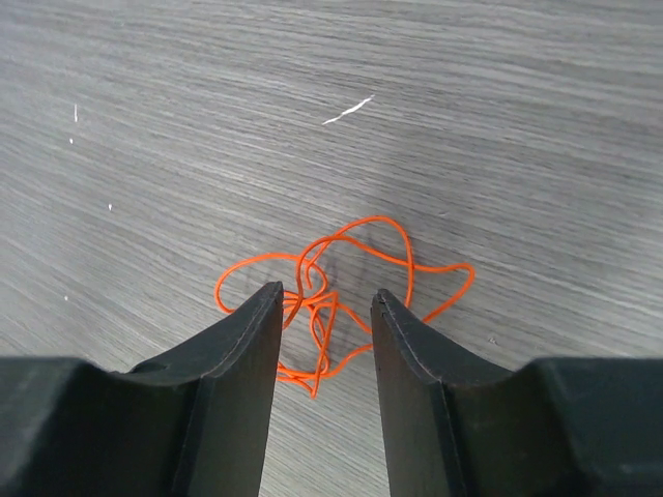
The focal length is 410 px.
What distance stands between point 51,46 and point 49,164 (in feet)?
0.249

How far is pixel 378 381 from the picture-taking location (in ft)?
0.408

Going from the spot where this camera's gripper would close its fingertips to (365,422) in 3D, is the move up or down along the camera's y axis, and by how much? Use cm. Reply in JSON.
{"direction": "down", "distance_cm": 6.0}

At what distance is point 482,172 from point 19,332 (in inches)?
12.60

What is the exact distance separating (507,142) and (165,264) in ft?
0.597

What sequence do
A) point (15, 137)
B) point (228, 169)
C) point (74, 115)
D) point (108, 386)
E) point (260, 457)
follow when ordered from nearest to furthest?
point (108, 386)
point (260, 457)
point (228, 169)
point (74, 115)
point (15, 137)

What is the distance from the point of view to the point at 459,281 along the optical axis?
16.2cm

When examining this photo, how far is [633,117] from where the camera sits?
0.137m

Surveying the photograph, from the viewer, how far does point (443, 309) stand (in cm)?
16.4

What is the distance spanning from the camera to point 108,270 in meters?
0.244

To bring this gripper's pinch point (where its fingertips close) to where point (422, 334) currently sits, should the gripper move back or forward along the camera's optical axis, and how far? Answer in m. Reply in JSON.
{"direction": "back", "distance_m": 0.051}

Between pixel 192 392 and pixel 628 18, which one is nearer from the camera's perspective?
pixel 192 392

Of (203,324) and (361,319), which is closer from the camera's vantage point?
(361,319)

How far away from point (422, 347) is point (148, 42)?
0.751 feet

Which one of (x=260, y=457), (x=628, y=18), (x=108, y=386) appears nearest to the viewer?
(x=108, y=386)

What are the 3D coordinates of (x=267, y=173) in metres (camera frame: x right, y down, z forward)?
(-0.032, -0.036, 0.196)

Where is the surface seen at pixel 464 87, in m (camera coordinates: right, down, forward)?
(0.052, -0.063, 0.158)

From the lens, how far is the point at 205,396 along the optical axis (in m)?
0.061

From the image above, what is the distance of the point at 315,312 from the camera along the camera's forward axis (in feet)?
0.613

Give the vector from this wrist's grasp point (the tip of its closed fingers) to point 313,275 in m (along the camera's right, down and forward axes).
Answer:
(-0.006, -0.005, 0.039)

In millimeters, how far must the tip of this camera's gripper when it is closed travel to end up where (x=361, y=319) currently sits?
36

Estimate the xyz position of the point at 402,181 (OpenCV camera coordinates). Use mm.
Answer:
(29, -28, 170)

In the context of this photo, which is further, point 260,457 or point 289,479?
point 289,479

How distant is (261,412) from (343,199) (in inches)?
3.96

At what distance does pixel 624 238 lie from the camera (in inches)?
5.46

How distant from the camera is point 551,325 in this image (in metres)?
0.149
